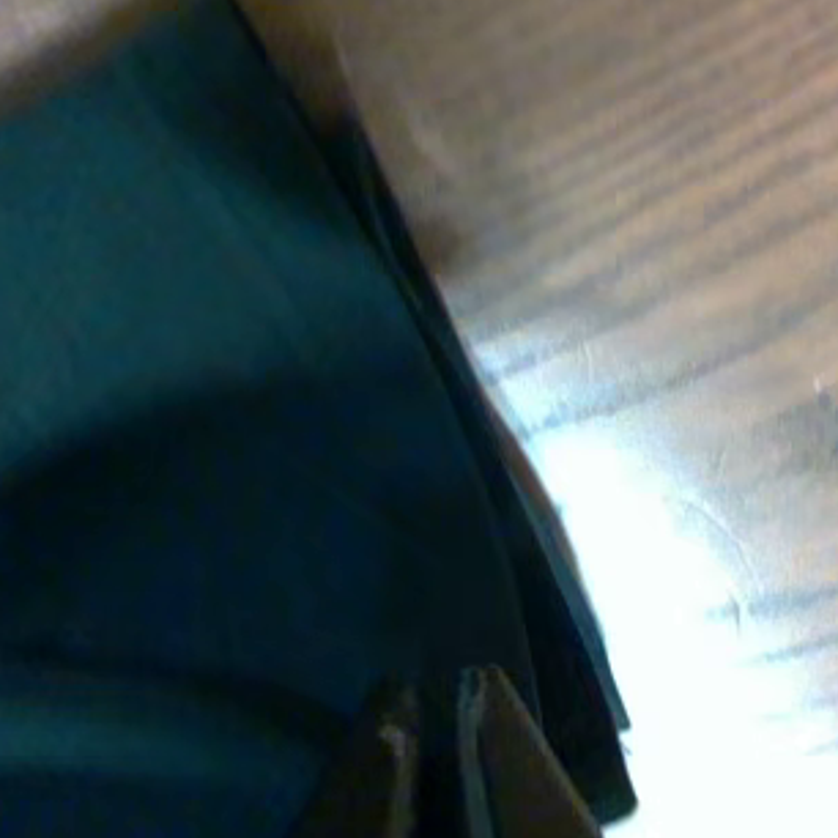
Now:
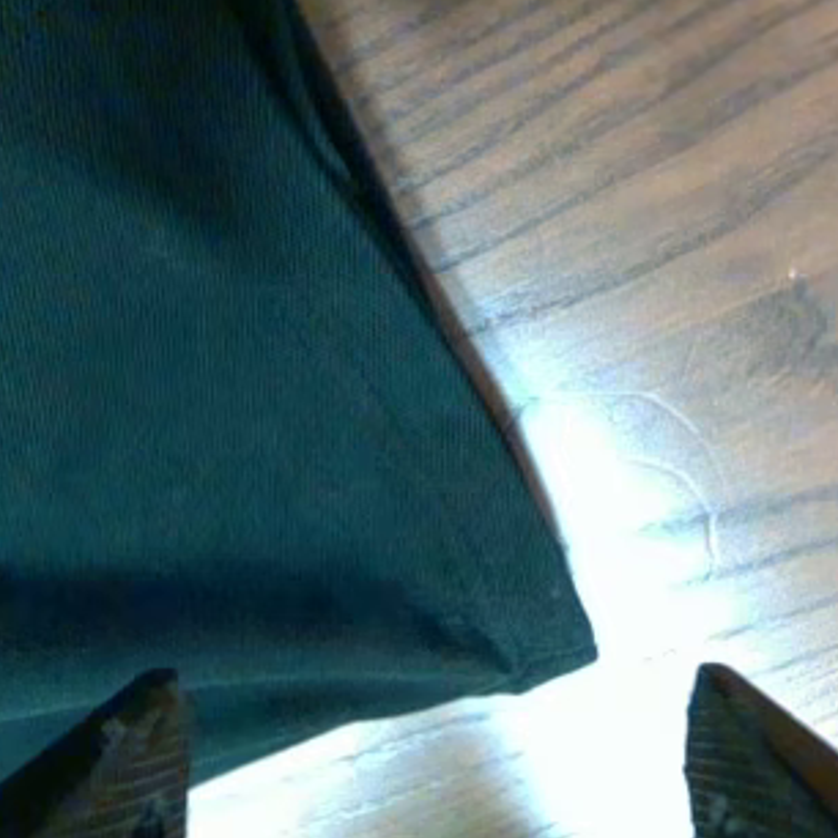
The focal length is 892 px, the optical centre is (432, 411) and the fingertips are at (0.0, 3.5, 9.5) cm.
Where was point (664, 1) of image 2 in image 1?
[700, 147]
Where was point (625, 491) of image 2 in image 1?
[662, 583]
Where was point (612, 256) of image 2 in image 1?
[651, 370]
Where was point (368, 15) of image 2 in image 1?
[434, 162]
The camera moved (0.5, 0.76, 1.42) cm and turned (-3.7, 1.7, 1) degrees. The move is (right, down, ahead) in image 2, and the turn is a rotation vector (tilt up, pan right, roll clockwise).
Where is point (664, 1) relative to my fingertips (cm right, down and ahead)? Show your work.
Match in image 1: (700, 147)
Lens distortion: small
With the camera's turn undone = (700, 147) rotated by (3.7, -1.7, -1) degrees = (672, 81)
Shift in y = 81 − 1 = 80 px
Pixels from centre = 81 − 411 = -330 px
Depth = (focal length × move down − pixels from centre × move ahead) / shift = (892 × 0.76 − (-330) × 1.42) / 80 = (677.92 − (-468.6)) / 80 = 1146.52 / 80 = 14.3 cm
Right of the camera = (x − centre x) × depth / focal length = (664 − 432) × 14.3 / 892 = 3.7 cm
Down from the camera = (y − centre y) × depth / focal length = (1 − 411) × 14.3 / 892 = -6.6 cm
From the fingertips = (right, down, depth) − fingertips = (3.7, -6.6, 14.3) − (0.0, 3.5, 9.5) = (3.7, -10.1, 4.8) cm
Between the fingers? no
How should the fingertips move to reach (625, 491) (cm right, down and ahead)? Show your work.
Match in image 1: (662, 583)
Lens distortion: small
With the camera's turn undone = (662, 583) rotated by (3.7, -1.7, -1) degrees = (634, 519)
Shift in y = 519 − 491 = 28 px
Pixels from centre = 519 − 411 = 108 px
Depth = (focal length × move down − pixels from centre × move ahead) / shift = (892 × 0.76 − 108 × 1.42) / 28 = (677.92 − 153.36) / 28 = 524.56 / 28 = 18.7 cm
Right of the camera = (x − centre x) × depth / focal length = (625 − 432) × 18.7 / 892 = 4.0 cm
Down from the camera = (y − centre y) × depth / focal length = (491 − 411) × 18.7 / 892 = 1.7 cm
From the fingertips = (right, down, depth) − fingertips = (4.0, 1.7, 18.7) − (0.0, 3.5, 9.5) = (4.0, -1.8, 9.2) cm
Between the fingers? no
